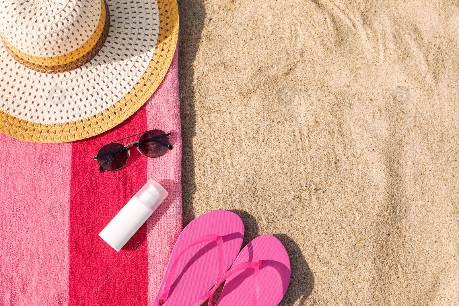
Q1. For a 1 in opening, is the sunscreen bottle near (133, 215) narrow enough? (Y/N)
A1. N

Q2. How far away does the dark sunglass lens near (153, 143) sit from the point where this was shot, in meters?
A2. 0.577 m

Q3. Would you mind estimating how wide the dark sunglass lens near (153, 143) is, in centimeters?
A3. 5.4 cm

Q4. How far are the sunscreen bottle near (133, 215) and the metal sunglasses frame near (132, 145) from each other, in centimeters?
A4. 12.2 cm

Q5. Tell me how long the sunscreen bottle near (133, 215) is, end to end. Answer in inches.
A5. 5.2 in

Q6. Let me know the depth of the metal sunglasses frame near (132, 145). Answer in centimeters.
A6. 58.1 cm

